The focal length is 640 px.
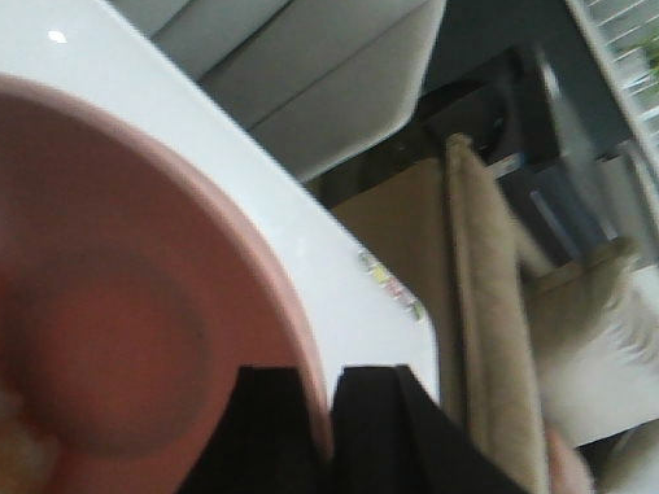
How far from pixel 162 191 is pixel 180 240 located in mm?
16

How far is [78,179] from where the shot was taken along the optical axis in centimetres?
14.9

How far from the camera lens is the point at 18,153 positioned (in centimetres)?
14.2

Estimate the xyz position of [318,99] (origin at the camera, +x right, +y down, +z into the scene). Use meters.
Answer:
(-0.019, -0.248, 1.067)

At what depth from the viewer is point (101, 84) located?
0.521 meters

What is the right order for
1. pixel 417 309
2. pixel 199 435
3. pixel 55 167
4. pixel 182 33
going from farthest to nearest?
pixel 182 33 > pixel 417 309 > pixel 199 435 > pixel 55 167

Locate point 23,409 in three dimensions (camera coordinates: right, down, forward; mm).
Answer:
(-87, 46, 181)

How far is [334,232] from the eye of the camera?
755 millimetres

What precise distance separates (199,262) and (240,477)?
0.258ft

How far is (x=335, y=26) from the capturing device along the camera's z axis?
103.5 cm

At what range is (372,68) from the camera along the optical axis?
1.039m

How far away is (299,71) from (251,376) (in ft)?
3.302

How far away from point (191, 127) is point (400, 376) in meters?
0.530

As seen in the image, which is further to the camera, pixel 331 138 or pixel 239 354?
pixel 331 138

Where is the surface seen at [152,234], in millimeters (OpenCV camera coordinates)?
(-44, -3, 158)

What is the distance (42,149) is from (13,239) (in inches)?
1.38

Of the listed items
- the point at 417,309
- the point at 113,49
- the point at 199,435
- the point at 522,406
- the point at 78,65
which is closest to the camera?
the point at 199,435

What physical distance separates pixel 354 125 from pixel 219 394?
90.9cm

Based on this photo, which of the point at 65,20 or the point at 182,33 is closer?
the point at 65,20

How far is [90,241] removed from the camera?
165 millimetres

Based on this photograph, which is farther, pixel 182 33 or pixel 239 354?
pixel 182 33

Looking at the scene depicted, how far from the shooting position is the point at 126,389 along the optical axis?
0.177m

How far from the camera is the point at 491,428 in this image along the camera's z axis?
3.569 feet
